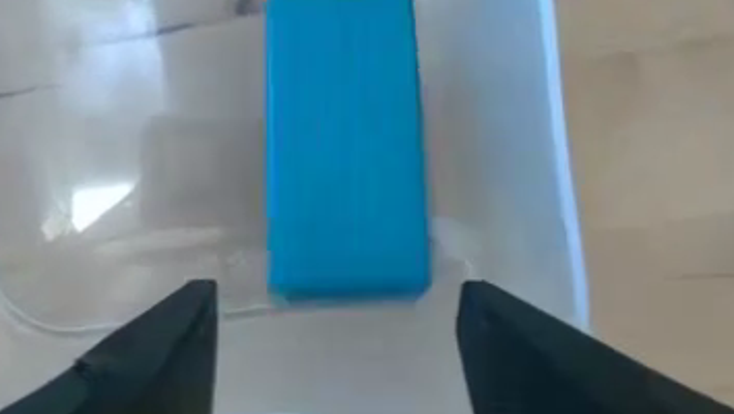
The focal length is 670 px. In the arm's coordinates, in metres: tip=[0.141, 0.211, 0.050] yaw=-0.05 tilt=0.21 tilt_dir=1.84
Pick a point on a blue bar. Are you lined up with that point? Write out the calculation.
Blue bar: at (344, 141)
Where the gripper would land: (347, 275)
Offset right in the image ~ 0.000 m
Offset up in the image ~ 0.027 m
Image right, in the arm's axes = (cos(yaw), sin(yaw)) = (cos(-0.05), sin(-0.05)) = (0.999, -0.050)
Image up, in the arm's axes = (-sin(yaw), cos(yaw)) = (0.050, 0.999)
Move = offset right * image right + offset up * image up = 0.000 * (0.999, -0.050) + 0.027 * (0.050, 0.999) = (0.001, 0.027) m
Goal = tip + move = (0.141, 0.211) + (0.001, 0.027) = (0.142, 0.238) m
Length of the move = sqrt(0.001**2 + 0.027**2) = 0.027 m
Lined up (within 0.02 m)? 0.027 >= 0.02, so no
